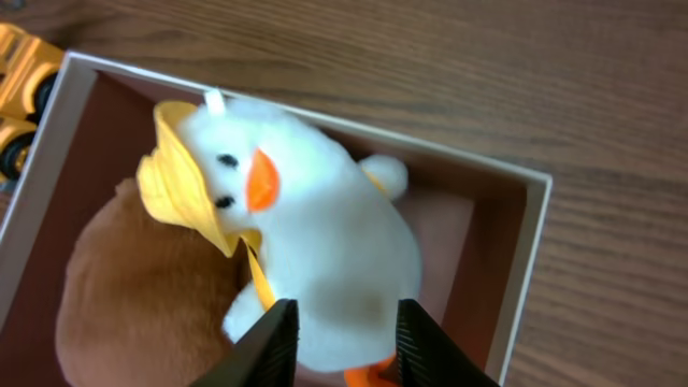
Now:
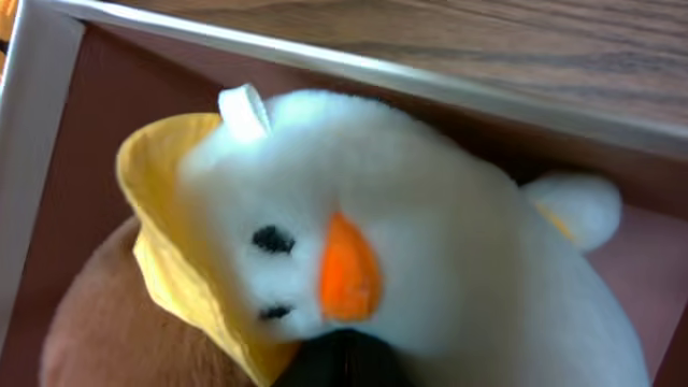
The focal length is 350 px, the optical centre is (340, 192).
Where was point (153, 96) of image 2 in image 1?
[134, 118]
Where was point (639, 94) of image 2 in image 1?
[436, 125]
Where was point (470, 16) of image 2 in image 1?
[344, 76]
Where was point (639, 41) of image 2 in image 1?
[434, 96]
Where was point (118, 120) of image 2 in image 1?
[111, 133]
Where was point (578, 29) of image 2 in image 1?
[404, 88]
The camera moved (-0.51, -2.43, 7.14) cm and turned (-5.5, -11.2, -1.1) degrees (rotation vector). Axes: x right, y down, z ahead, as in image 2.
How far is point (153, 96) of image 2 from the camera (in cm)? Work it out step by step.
In image 1: (134, 118)
Lens distortion: small
Without the rotation = (134, 118) rotated by (5.5, 11.2, 1.1) degrees = (216, 87)
Shift in x = 216 − 153 = 63 px
Pixels from centre = 216 − 340 = -124 px
Depth = (focal length × move right − pixels from centre × move ahead) / shift = (350 × (-0.51) − (-124) × 7.14) / 63 = (-178.5 − (-885.36)) / 63 = 706.86 / 63 = 11.2 cm
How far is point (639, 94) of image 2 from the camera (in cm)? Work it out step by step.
In image 1: (436, 125)
Lens distortion: small
Without the rotation = (436, 125) rotated by (5.5, 11.2, 1.1) degrees = (520, 85)
Shift in x = 520 − 639 = -119 px
Pixels from centre = 520 − 340 = 180 px
Depth = (focal length × move right − pixels from centre × move ahead) / shift = (350 × (-0.51) − 180 × 7.14) / (-119) = (-178.5 − 1285.2) / (-119) = -1463.7 / (-119) = 12.3 cm
